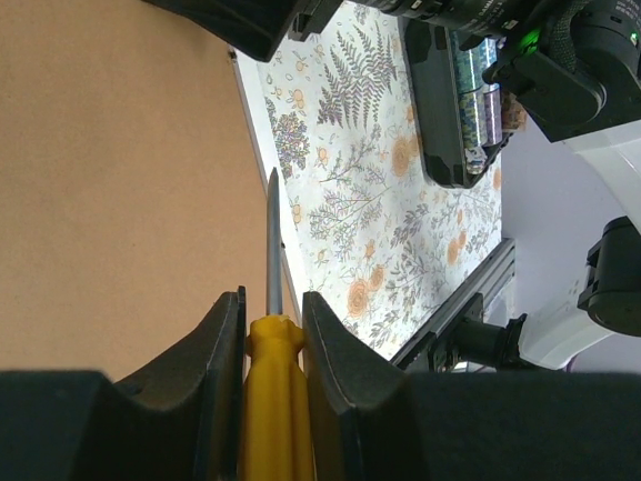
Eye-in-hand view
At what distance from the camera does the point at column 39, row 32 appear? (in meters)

0.211

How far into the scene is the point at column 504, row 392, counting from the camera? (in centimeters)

3.4

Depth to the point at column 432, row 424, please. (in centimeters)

3.3

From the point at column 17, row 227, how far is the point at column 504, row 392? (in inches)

9.3

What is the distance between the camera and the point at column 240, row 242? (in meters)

0.334

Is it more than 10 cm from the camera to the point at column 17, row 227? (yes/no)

Yes.

